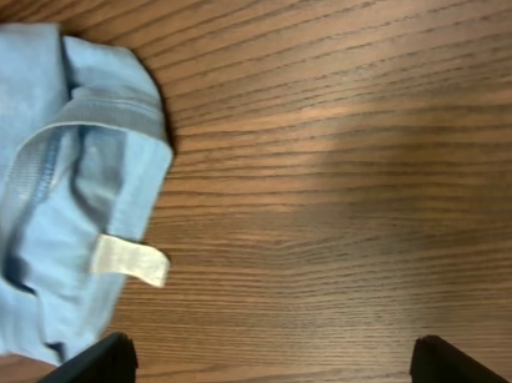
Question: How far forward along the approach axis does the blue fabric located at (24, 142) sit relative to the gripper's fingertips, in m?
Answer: Still 0.153 metres.

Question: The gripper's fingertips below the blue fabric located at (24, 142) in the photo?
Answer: Yes.

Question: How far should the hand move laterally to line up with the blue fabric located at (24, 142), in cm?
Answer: 14.3 centimetres left or so.

